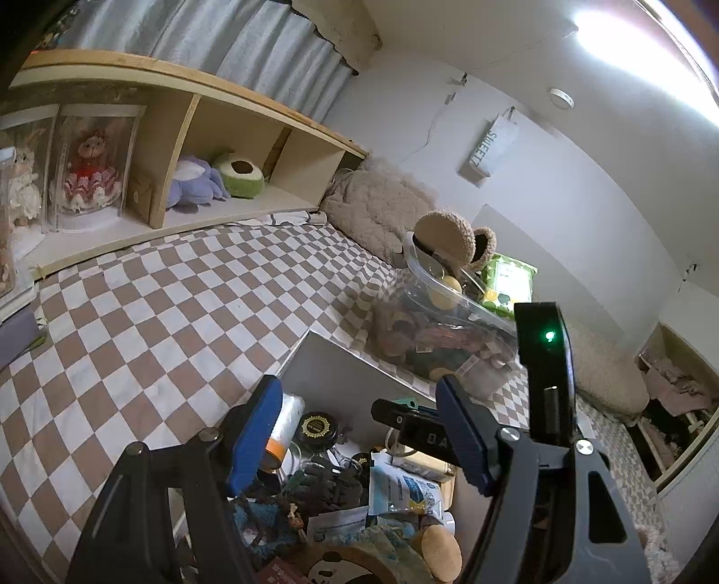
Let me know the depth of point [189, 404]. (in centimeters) 24.0 cm
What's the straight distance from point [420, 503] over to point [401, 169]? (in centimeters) 126.8 cm
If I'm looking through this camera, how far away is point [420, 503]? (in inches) 8.4 in
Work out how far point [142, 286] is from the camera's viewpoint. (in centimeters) 30.8 cm
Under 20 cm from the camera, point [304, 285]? no
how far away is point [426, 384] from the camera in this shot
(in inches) 21.1 in
